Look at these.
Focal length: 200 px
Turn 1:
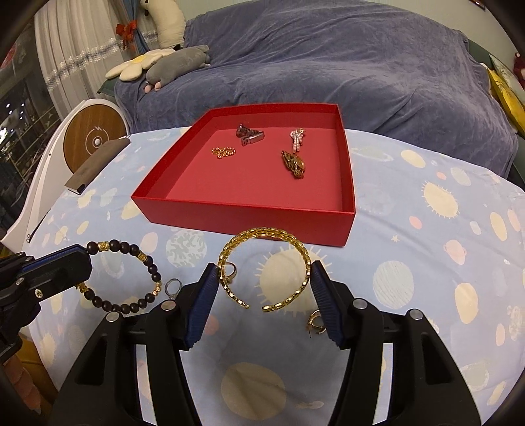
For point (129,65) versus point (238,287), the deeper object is point (129,65).
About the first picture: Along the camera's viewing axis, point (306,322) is 14.4 cm out.
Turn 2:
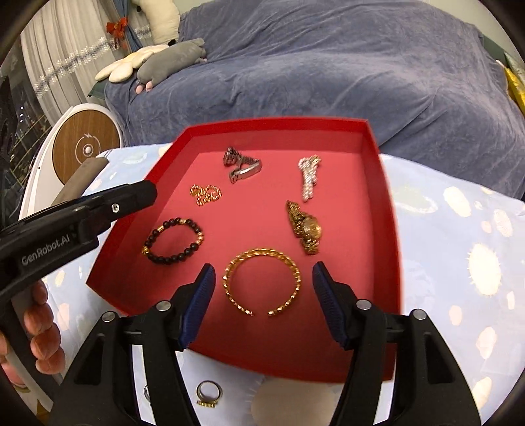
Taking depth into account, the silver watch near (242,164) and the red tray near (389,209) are 17.7 cm apart.
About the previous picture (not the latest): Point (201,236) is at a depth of 21.3 cm.
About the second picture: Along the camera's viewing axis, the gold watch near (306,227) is 16.6 cm out.
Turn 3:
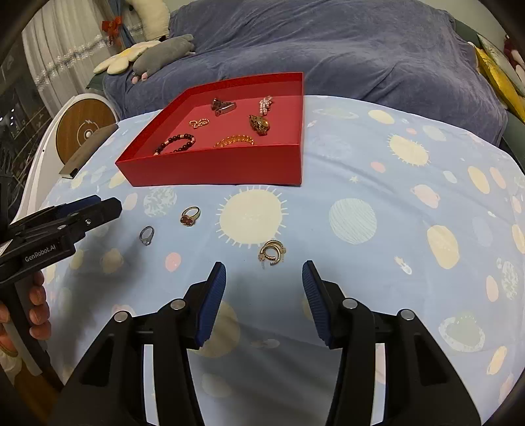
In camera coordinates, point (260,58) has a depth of 63.5 cm.
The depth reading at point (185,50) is 90.4 cm.
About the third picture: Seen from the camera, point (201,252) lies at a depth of 17.5 cm.
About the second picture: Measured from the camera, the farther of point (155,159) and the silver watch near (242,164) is point (155,159).
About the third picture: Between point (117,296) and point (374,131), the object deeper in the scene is point (374,131).
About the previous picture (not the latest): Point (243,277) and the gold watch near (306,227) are 6.6 cm apart.
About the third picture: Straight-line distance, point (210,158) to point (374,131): 22.9 cm.
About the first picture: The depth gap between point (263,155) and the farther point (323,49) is 45.1 cm.
